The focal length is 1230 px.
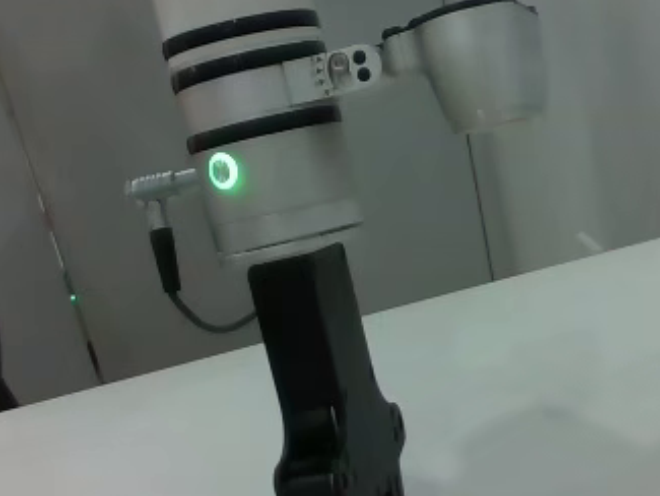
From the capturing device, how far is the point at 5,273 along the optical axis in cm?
160.7

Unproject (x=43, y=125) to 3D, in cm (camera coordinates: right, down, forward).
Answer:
(-34.7, -14.8, 154.8)

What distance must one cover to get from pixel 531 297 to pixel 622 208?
0.436 metres

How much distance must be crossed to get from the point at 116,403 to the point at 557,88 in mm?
681

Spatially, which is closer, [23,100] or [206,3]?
[206,3]

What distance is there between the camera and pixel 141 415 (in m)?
0.735

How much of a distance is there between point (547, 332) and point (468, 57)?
13.01 inches

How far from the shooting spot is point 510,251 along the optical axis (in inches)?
60.87

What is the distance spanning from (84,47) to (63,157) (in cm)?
13.9

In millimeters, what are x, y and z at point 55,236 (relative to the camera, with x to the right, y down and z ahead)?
(-345, -13, 1596)

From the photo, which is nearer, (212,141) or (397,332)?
(212,141)

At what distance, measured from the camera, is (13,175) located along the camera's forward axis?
5.149 feet

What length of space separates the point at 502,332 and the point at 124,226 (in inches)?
36.30

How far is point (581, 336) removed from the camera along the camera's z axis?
72.9 centimetres

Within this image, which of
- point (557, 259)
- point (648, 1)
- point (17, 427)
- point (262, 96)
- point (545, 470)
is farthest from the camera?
point (557, 259)

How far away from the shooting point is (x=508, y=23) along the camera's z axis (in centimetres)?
44.9

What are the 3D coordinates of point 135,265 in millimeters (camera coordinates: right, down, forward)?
(-251, 23, 1618)

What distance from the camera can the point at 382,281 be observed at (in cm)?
161.4

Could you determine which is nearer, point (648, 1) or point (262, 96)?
point (262, 96)

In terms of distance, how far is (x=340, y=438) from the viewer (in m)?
0.444

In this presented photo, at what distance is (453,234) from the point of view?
1597 millimetres

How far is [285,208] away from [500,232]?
1154 mm

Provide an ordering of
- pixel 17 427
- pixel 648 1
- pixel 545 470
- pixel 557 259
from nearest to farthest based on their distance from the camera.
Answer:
pixel 545 470
pixel 17 427
pixel 648 1
pixel 557 259
